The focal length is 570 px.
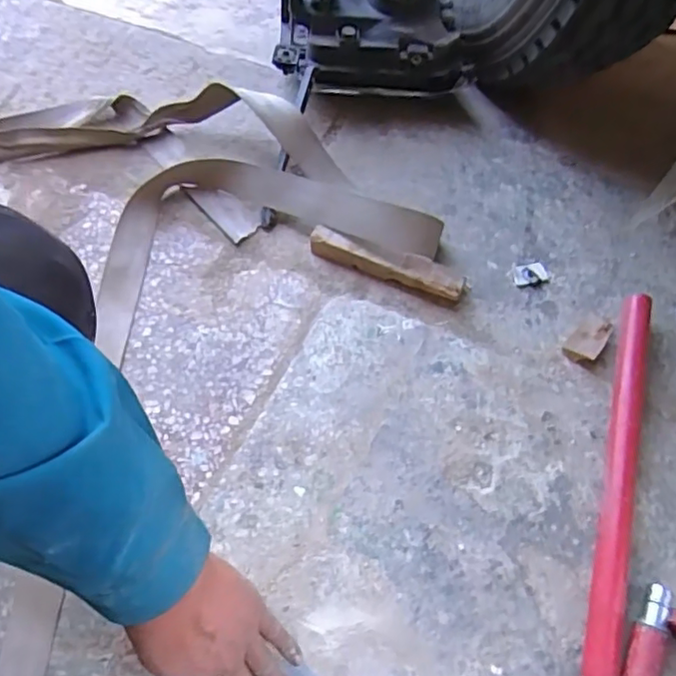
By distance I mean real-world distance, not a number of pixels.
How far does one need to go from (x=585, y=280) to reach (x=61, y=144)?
72.8 cm

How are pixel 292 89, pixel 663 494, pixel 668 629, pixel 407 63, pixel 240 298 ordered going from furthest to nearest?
pixel 292 89 > pixel 407 63 > pixel 240 298 > pixel 663 494 > pixel 668 629

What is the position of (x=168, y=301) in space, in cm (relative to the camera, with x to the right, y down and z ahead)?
(-20.9, -4.5, 70.4)

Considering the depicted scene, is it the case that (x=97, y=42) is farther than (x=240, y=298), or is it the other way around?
(x=97, y=42)

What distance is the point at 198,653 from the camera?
0.413 meters

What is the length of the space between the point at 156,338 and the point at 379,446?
0.960 ft

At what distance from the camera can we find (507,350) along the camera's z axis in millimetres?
663

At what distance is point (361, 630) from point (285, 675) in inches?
3.13

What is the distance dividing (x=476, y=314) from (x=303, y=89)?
382mm

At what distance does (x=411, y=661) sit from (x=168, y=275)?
0.515m

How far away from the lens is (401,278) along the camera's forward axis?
27.21 inches

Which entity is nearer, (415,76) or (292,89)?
(415,76)

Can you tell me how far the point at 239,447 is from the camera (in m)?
0.612

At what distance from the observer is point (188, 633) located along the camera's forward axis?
0.404m

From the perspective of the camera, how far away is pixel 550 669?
50.6 centimetres

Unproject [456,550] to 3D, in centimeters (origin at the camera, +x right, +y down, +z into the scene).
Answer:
(11.7, 20.9, 55.6)

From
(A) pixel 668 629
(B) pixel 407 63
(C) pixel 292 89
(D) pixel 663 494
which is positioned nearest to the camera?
(A) pixel 668 629

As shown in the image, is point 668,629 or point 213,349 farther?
point 213,349

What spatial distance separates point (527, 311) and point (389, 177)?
0.866ft

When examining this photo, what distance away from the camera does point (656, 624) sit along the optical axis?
50.3 centimetres

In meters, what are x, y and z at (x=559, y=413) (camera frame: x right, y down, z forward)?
(0.240, 0.083, 0.624)

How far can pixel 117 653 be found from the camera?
518 millimetres

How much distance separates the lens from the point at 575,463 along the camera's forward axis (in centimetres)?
59.6
